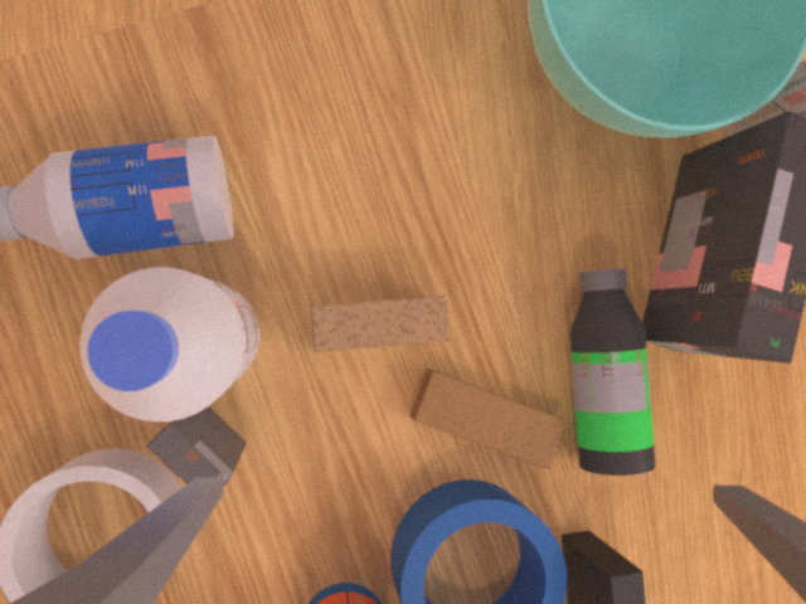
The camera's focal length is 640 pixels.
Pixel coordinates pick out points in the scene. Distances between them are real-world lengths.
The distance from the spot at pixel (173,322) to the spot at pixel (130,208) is 12.0 centimeters.
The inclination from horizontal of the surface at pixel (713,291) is 90°.
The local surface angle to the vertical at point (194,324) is 32°.
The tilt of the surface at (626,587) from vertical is 90°.
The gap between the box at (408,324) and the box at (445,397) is 2.0 centimeters.
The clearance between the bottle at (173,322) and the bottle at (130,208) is 2.0 centimeters.
